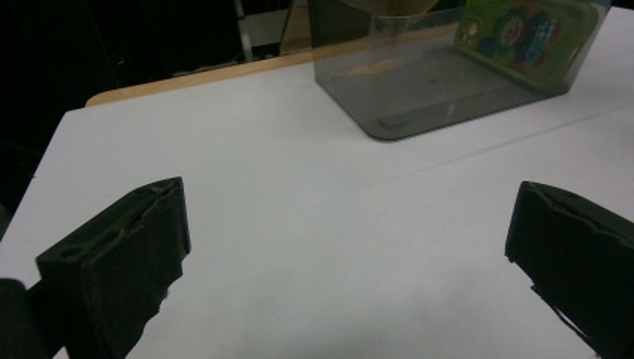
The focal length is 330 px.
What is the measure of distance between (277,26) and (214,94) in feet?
4.782

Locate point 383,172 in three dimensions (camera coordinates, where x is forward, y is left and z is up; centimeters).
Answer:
(24.5, -5.0, 0.5)

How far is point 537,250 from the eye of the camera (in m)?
0.079

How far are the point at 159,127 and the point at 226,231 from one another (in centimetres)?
16.9

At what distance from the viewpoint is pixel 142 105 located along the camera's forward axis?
361mm

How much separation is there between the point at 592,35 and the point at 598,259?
12.55 inches

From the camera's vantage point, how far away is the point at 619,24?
0.454 meters

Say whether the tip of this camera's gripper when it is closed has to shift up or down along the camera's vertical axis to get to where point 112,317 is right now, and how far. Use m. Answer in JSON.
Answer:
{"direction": "down", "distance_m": 0.019}

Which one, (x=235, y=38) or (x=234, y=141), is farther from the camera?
(x=235, y=38)

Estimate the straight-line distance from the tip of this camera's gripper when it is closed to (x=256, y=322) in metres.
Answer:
0.091

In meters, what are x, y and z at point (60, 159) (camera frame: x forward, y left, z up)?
(0.290, 0.231, 0.019)

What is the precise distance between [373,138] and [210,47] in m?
1.713

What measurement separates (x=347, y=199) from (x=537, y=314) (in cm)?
12.2

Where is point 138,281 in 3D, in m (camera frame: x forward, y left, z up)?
(0.068, 0.038, -0.022)

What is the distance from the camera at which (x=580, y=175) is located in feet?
0.748

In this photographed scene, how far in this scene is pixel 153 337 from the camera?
0.526 ft

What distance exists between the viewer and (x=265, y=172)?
255mm

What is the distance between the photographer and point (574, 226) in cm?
6.8

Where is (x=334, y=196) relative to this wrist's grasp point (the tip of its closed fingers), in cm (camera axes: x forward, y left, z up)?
(11.6, -0.2, -0.4)

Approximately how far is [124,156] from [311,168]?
0.554 ft

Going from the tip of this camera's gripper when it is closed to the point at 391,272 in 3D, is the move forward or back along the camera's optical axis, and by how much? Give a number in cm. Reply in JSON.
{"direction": "forward", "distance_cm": 6.6}

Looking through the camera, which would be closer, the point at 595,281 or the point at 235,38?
the point at 595,281

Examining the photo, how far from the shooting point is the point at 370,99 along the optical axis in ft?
0.851

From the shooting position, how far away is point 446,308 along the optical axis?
162mm

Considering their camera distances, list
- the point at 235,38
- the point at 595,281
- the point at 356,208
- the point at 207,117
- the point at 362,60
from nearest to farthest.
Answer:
the point at 595,281 < the point at 356,208 < the point at 362,60 < the point at 207,117 < the point at 235,38

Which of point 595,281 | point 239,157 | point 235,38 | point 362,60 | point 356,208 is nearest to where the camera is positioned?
point 595,281

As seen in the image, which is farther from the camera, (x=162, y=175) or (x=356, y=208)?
(x=162, y=175)
